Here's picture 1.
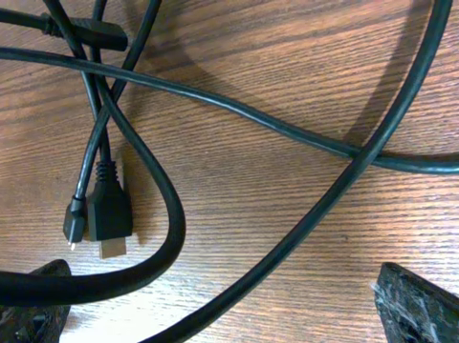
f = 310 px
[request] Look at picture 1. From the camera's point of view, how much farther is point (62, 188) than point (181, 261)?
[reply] 3.6 centimeters
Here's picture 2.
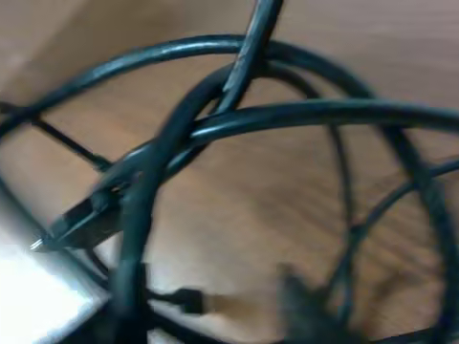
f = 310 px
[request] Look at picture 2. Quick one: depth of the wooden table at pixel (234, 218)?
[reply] 22.7 centimeters
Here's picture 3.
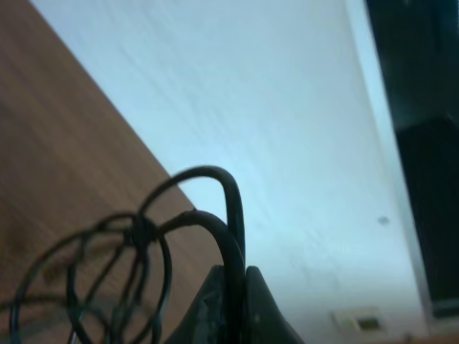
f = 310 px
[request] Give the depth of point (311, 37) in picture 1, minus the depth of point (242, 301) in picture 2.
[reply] -5.8 centimeters
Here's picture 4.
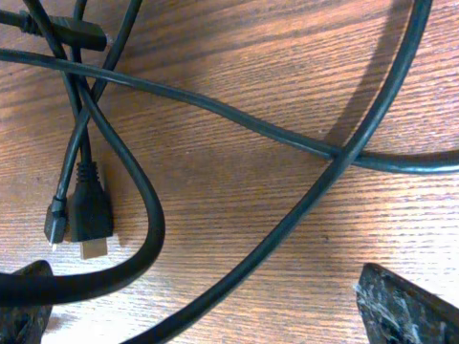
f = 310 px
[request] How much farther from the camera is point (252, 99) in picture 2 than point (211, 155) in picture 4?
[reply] 13.5 centimeters
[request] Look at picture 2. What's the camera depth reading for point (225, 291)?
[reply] 20.1 centimeters
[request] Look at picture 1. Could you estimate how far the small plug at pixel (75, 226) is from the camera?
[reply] 17.7 centimeters
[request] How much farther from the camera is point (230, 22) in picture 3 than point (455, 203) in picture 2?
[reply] 23.2 centimeters
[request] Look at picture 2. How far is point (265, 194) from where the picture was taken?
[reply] 22.6 centimeters
